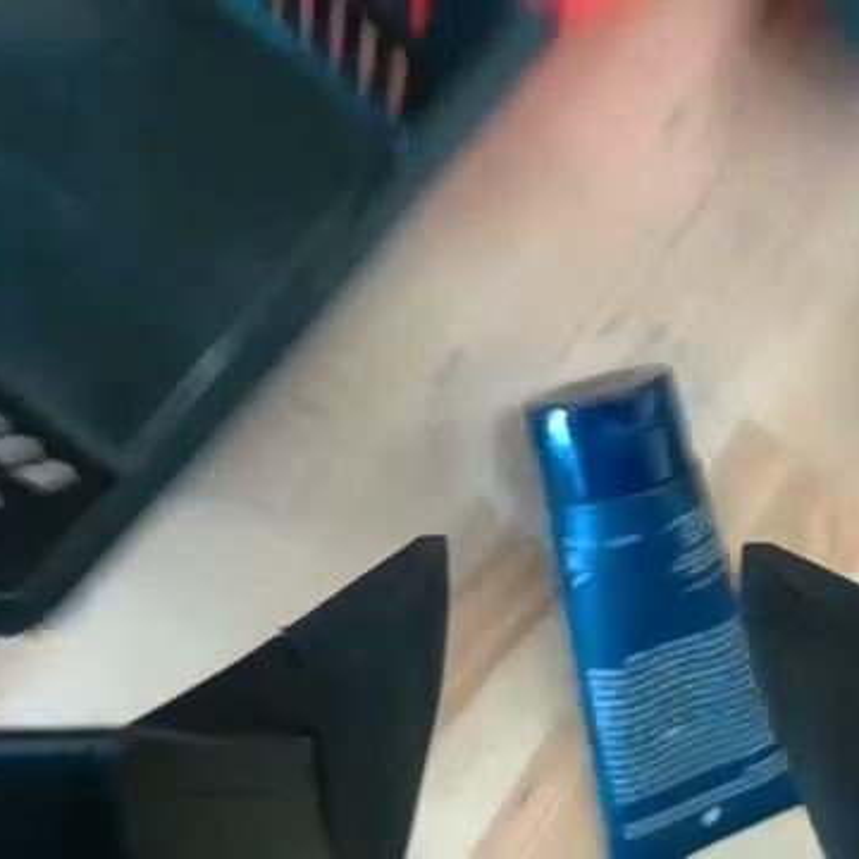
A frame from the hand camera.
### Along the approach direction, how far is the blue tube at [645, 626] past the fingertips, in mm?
23 mm

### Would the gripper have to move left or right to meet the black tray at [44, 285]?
left

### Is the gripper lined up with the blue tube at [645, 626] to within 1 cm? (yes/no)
no

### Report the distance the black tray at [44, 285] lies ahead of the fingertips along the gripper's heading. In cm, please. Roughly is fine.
4 cm

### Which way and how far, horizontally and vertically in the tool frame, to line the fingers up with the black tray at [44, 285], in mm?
left: 96 mm / up: 34 mm

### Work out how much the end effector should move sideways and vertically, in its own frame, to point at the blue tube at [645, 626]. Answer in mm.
right: 11 mm / down: 24 mm

